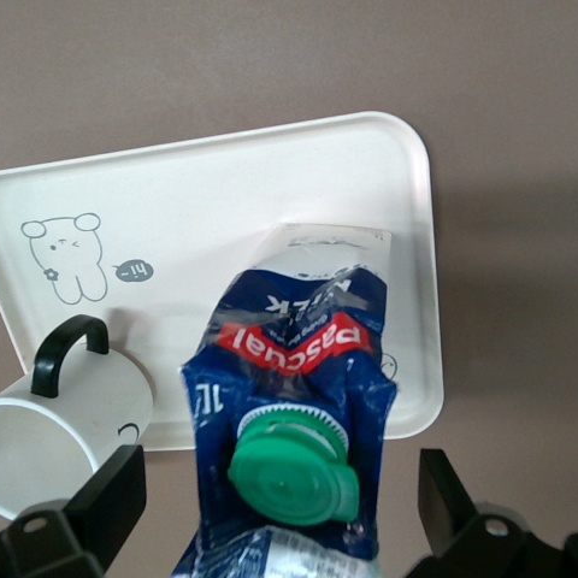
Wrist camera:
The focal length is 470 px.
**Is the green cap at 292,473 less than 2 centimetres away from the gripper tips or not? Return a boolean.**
false

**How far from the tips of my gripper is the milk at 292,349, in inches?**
1.7 inches

